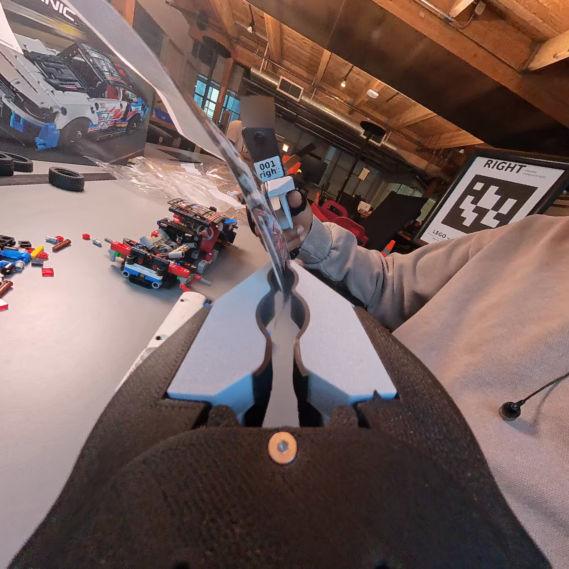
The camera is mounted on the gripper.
What depth does the camera see the point at column 416, row 79 at?
A) 335.4 cm
B) 730.0 cm
Answer:
A)
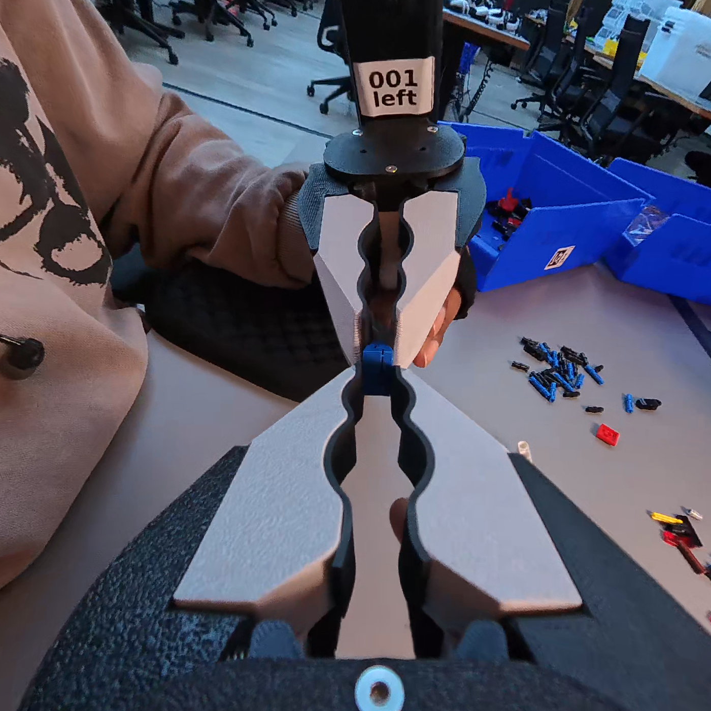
What depth does the camera see the point at column 636, row 112 at?
A) 322.0 cm
B) 198.7 cm
Answer:
A)
